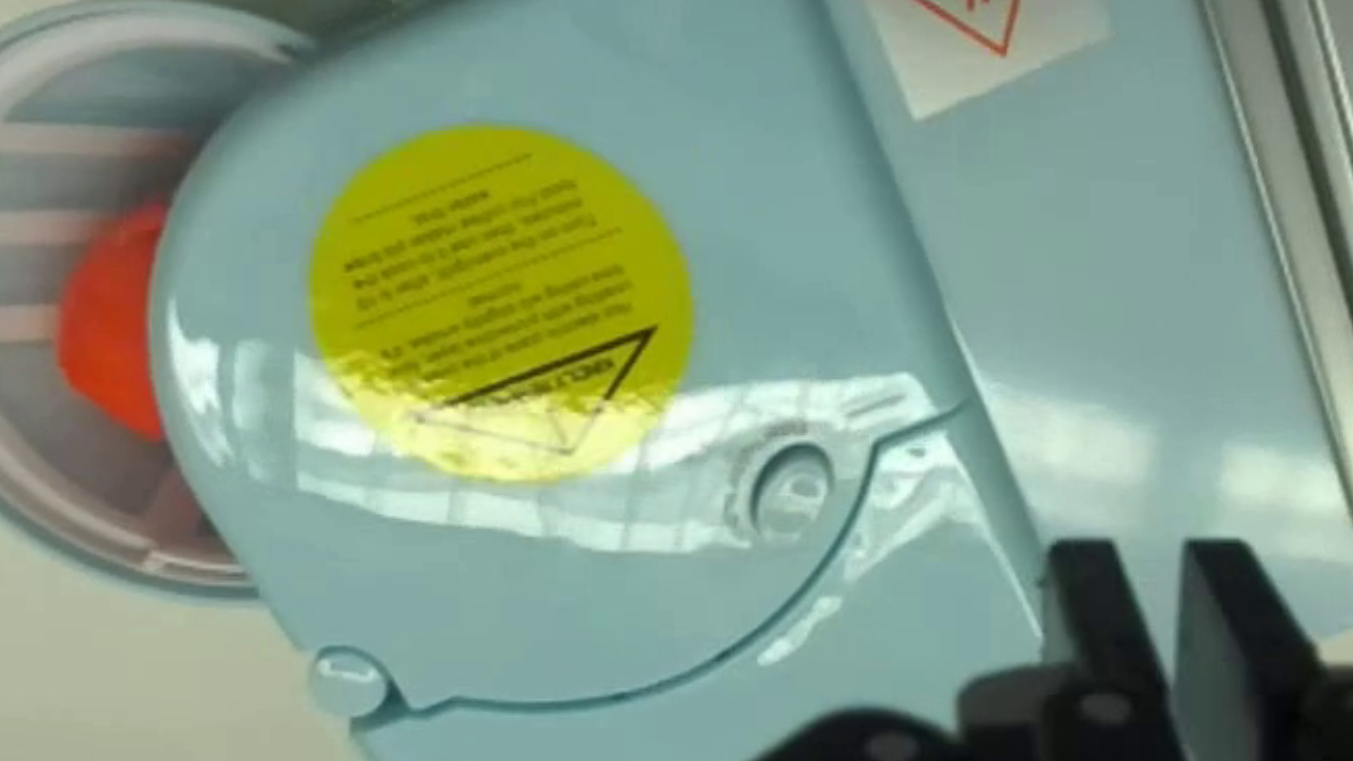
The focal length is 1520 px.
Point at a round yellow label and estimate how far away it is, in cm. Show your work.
Location: (501, 283)
Edge pixels: (308, 282), (691, 324)
Apparent size = sqrt((691 - 308)^2 + (324 - 282)^2) = 385 px
Real size: about 6.4 cm
Distance = focal length * real size / apparent size = 1520 * 6.4 / 385 = 25.3 cm
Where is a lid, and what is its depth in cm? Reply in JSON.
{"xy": [50, 137], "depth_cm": 27.4}
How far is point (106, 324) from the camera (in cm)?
28.2
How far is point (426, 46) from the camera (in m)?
0.242
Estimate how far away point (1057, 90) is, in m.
0.255
